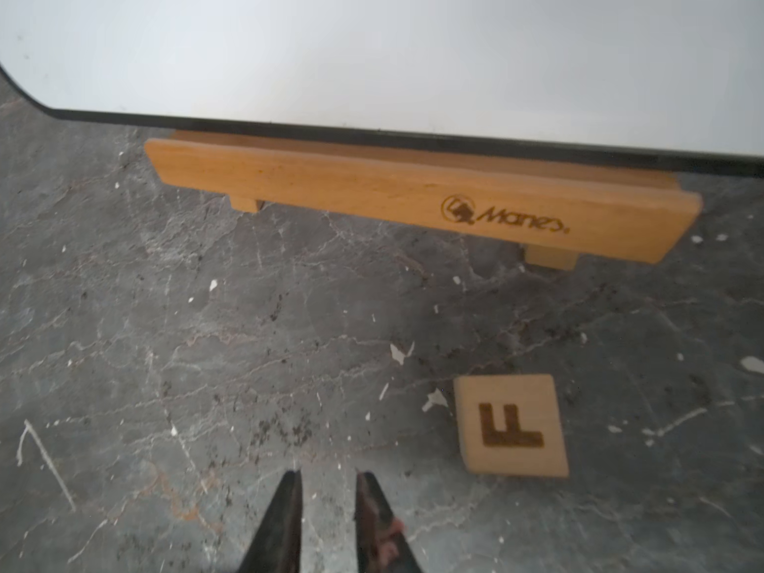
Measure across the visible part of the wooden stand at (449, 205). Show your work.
Physical size ≈ 18.9 cm
Edge pixels: (162, 180), (688, 227)
Apparent size = √((688 - 162)² + (227 - 180)²) = 528 px
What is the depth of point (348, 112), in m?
0.120
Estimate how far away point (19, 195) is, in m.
0.266
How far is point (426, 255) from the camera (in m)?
0.162
